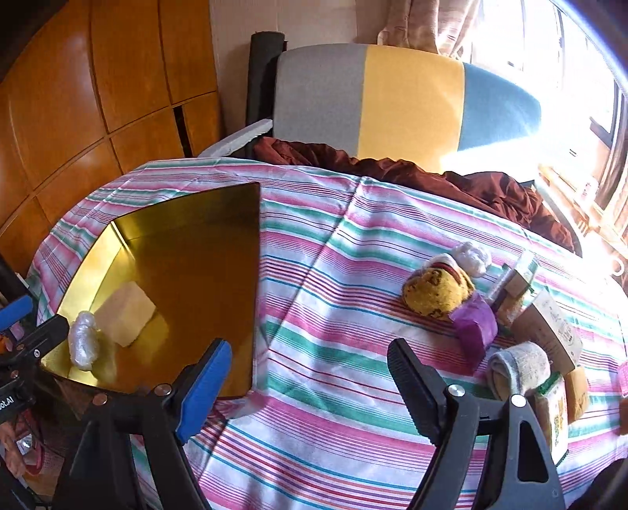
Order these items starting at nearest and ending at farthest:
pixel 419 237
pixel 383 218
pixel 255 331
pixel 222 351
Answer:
1. pixel 222 351
2. pixel 255 331
3. pixel 419 237
4. pixel 383 218

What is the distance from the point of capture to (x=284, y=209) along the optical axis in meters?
0.342

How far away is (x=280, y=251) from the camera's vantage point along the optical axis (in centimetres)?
28.5

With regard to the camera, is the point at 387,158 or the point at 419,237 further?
the point at 387,158

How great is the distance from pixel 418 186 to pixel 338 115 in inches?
23.31

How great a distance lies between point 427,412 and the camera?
65mm

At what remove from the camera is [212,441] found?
0.475ft

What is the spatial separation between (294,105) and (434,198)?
29.67 inches

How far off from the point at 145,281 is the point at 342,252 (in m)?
0.262

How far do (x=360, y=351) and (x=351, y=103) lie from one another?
888 mm

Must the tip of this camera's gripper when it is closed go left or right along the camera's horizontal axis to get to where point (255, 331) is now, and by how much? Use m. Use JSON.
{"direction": "left", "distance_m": 0.037}

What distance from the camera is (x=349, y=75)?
666 mm

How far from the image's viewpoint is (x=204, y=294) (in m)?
0.249

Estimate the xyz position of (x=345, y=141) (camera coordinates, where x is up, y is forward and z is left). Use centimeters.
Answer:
(51.2, 82.7, -14.1)

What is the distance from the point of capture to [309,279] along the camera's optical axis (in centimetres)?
25.3

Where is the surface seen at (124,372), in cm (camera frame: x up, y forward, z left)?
(-10.3, 18.2, 19.3)

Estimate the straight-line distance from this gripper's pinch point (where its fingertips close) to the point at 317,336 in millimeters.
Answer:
90

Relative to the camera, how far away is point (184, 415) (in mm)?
61

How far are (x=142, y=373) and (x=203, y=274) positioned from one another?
0.444 feet

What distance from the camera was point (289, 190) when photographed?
387 millimetres

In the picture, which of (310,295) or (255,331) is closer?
(255,331)

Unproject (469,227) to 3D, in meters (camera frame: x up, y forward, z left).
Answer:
(0.074, 0.319, -0.257)

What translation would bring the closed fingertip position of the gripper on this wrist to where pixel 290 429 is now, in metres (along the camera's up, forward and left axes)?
(-0.084, 0.029, 0.015)

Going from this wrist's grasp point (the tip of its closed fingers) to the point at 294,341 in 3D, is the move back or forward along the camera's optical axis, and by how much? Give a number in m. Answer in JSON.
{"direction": "forward", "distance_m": 0.080}

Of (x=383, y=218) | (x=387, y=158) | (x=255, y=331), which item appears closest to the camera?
(x=255, y=331)

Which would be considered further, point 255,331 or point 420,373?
point 255,331

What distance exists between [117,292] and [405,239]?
357mm
